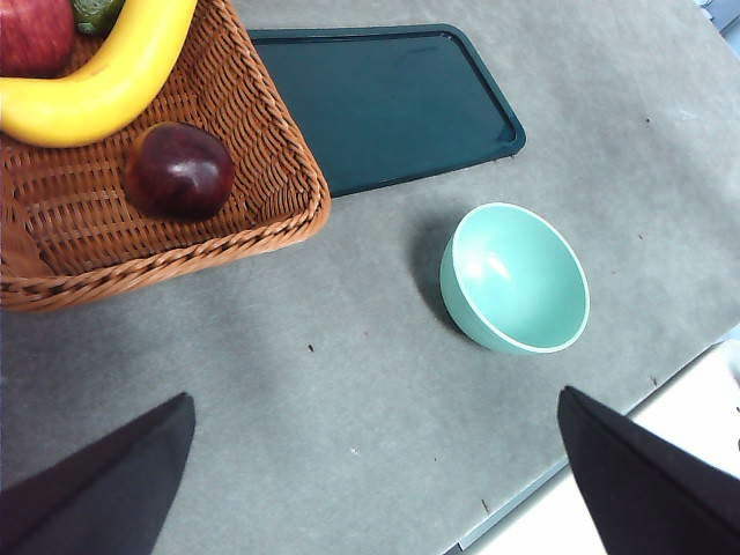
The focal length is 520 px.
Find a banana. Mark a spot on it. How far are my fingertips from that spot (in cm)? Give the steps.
Where the fingertips would meet: pixel (382, 404), depth: about 12.3 cm
Banana: pixel (78, 109), depth: about 30.2 cm
Ahead = object depth - fingertip depth = 30.2 - 12.3 = 17.9 cm
Right of the fingertips: about -17.3 cm
Down from the fingertips: about -12.7 cm
Distance = sqrt(ahead^2 + right^2 + down^2) = sqrt(17.9^2 + (-17.3)^2 + (-12.7)^2) = 27.9 cm
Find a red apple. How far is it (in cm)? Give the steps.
Pixel: (178, 178)
Edges: (173, 217), (186, 125)
Apparent size = sqrt((186 - 173)^2 + (217 - 125)^2) = 93 px
Real size: about 5.5 cm
Distance = focal length * real size / apparent size = 520 * 5.5 / 93 = 30.8 cm
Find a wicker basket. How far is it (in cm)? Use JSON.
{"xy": [78, 245], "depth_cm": 31.2}
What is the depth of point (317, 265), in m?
0.383
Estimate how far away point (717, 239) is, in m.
0.614
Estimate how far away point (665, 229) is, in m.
0.580
